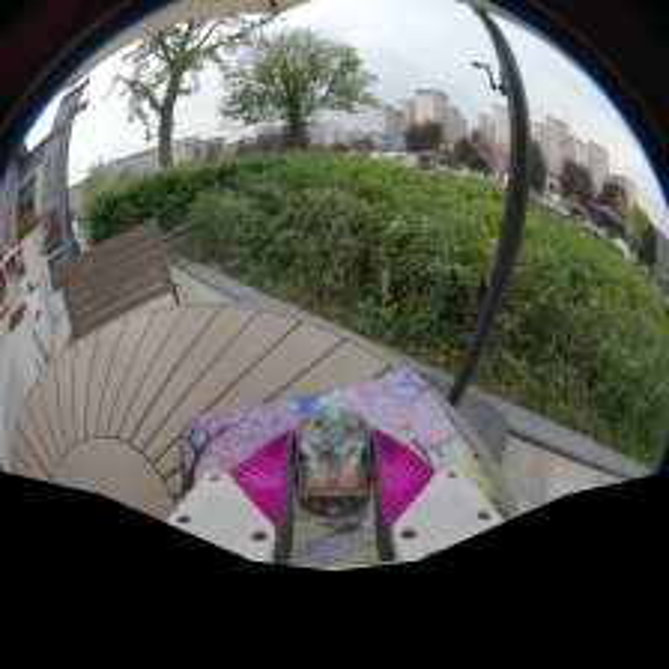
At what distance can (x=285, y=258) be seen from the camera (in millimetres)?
2048

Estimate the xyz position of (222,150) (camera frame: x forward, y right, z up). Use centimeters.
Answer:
(412.5, -238.9, 388.2)

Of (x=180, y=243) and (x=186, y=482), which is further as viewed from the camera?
(x=180, y=243)

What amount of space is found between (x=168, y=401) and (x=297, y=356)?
0.556 ft

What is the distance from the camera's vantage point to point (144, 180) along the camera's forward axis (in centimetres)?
206.4

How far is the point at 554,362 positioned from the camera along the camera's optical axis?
1.076m

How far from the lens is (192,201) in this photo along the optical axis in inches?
109.63

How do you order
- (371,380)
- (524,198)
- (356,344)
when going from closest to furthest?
(371,380) < (356,344) < (524,198)

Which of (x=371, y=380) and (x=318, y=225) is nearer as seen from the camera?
(x=371, y=380)

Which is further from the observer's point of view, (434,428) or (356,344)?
(356,344)

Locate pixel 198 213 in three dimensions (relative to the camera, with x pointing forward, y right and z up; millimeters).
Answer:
(2301, -1457, 1283)

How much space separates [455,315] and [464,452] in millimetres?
1308

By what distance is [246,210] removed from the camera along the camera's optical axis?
2.039 metres

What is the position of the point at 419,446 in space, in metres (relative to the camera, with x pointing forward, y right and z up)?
(0.217, 0.078, -0.104)

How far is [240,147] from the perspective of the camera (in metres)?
4.377

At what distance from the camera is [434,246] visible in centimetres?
125.0

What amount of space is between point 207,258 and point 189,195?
120.2 cm

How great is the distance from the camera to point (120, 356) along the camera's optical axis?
0.999ft

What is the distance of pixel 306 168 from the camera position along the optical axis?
7.443ft

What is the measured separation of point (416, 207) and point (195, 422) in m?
1.776

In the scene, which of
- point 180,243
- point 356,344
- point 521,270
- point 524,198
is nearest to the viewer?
point 356,344

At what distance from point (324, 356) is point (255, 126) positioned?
21.144 ft

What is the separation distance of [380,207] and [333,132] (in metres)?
4.874
